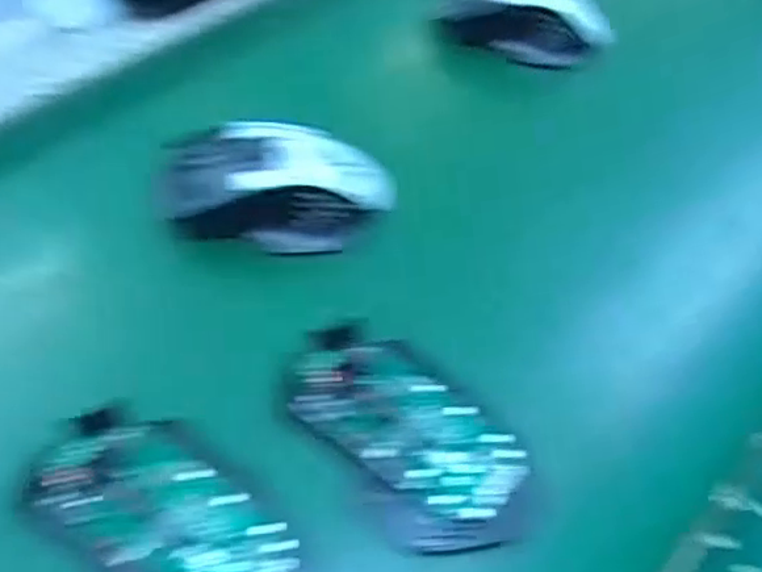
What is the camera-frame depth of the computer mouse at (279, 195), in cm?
42.9
